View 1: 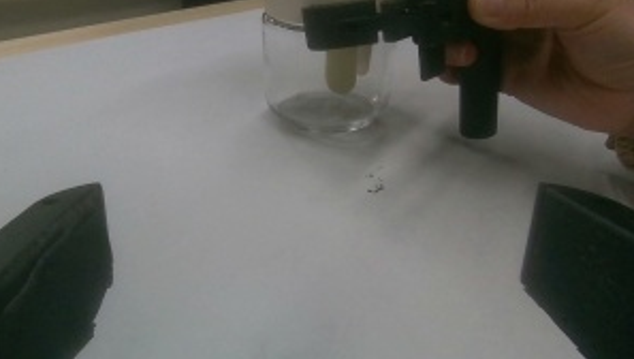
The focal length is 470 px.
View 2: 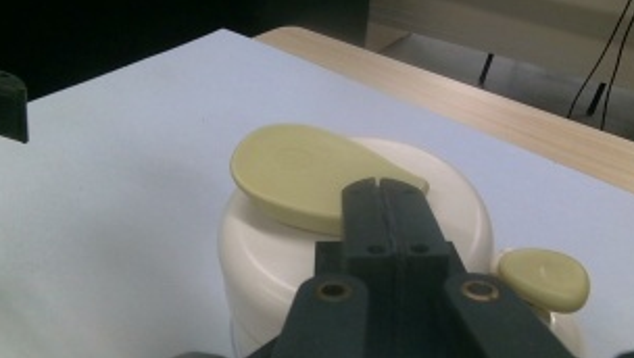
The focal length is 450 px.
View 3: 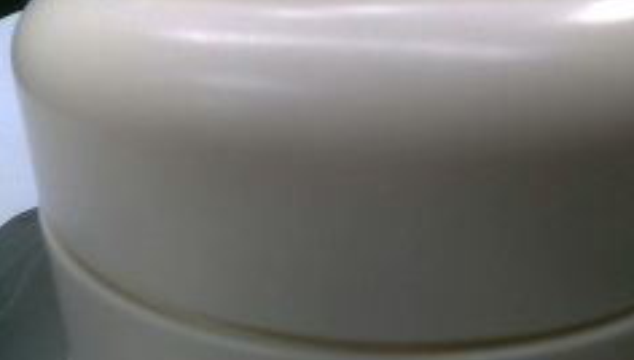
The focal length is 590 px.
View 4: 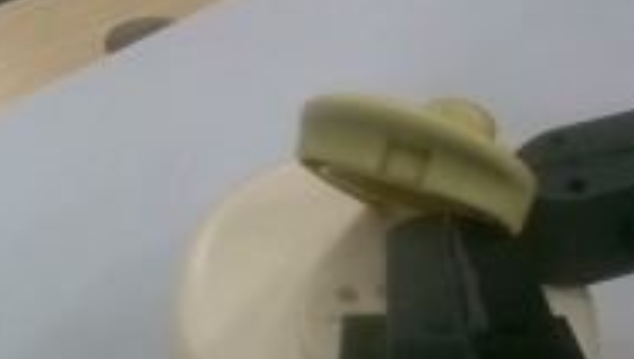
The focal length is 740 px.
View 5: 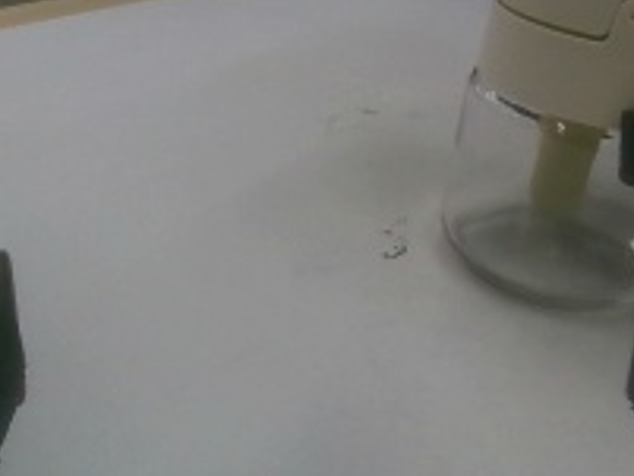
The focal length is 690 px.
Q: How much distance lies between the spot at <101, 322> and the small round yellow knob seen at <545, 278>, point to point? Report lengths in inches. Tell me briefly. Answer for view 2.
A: Around 8.5in.
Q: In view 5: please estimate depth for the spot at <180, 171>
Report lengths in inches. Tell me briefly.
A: Maybe 11.7in.
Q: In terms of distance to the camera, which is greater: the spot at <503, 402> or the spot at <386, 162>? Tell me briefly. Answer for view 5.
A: Looks like the spot at <386, 162>.
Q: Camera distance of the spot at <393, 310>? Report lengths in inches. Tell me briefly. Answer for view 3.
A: Depth: 2.0in.
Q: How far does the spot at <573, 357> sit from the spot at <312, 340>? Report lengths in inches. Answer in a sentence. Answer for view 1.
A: That's roughly 4.1in.
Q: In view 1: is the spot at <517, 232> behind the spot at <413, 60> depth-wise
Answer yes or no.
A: no
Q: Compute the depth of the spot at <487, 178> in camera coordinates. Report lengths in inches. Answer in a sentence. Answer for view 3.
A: I'd say 1.8in.
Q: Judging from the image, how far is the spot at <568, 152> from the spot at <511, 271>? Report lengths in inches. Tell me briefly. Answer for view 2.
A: Roughly 11.9in.
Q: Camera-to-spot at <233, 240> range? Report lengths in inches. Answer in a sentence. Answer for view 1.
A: The spot at <233, 240> sits about 8.6in away.
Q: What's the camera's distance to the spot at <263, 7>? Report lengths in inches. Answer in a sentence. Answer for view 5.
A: It's about 19.9in away.
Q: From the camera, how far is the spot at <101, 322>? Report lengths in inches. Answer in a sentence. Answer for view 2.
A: It's roughly 9.3in from the lens.
